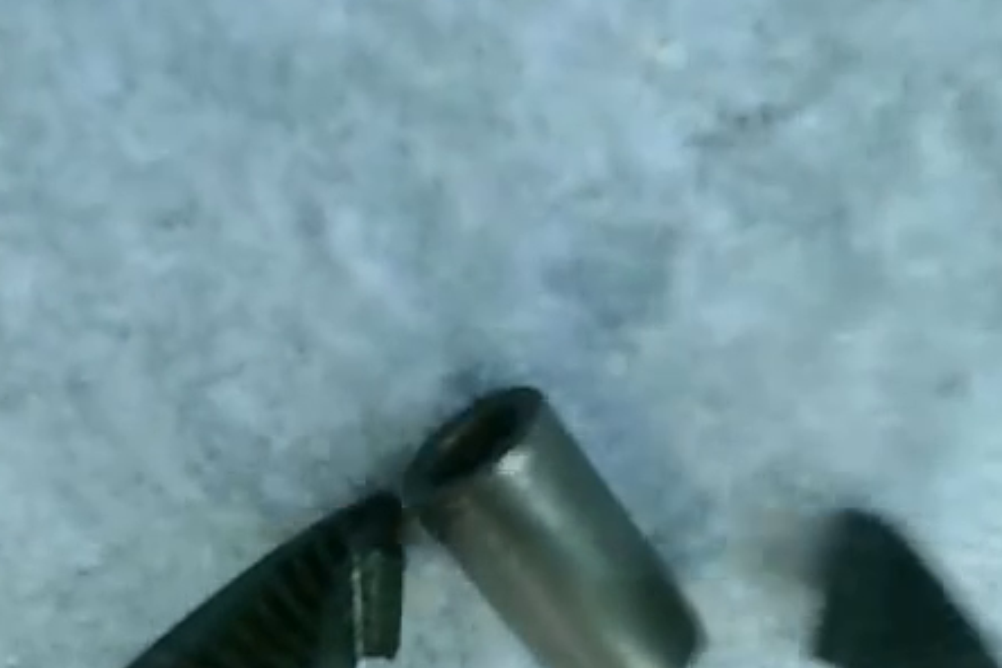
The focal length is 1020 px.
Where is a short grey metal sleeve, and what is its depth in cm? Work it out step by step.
Location: (542, 545)
Opposite edges: (492, 606), (623, 509)
Size in the image = √((623 - 492)² + (606 - 509)²) = 163 px
Real size ≈ 1.7 cm
Depth = focal length · real size / size in the image = 1020 · 1.7 / 163 = 10.6 cm
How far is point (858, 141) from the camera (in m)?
0.095
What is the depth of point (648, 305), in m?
0.104
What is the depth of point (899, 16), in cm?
9.0
